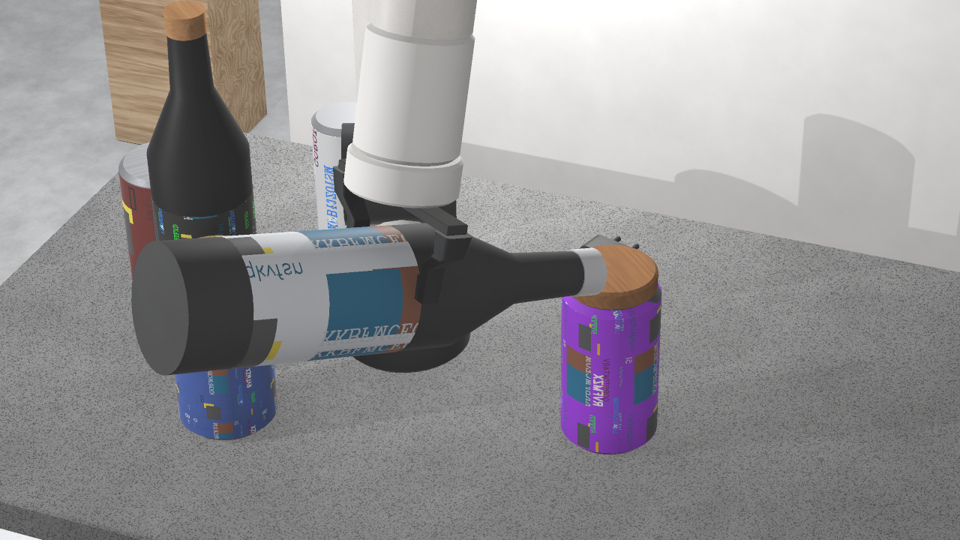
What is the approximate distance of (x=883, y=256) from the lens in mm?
2151

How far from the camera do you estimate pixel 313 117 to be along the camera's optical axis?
180.2 cm

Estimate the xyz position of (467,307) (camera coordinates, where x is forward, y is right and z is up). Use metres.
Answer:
(1.324, -0.007, -0.023)

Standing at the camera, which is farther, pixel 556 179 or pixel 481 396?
pixel 556 179

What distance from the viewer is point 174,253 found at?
4.052ft

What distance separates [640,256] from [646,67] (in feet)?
1.890

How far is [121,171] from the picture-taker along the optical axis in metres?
1.783

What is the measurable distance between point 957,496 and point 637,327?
10.26 inches

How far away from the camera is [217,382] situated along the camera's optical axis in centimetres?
162.5

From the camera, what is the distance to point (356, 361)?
5.721 feet

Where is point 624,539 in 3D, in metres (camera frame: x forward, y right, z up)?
(1.561, 0.101, -0.189)

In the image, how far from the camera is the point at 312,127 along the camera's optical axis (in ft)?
5.892

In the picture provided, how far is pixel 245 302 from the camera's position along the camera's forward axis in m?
1.242

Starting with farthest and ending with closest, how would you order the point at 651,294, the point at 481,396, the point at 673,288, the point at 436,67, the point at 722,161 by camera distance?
the point at 722,161 > the point at 673,288 > the point at 481,396 > the point at 651,294 > the point at 436,67

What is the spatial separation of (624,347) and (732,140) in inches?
24.05

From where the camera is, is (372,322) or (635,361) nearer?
(372,322)

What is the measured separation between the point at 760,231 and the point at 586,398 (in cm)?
62.6
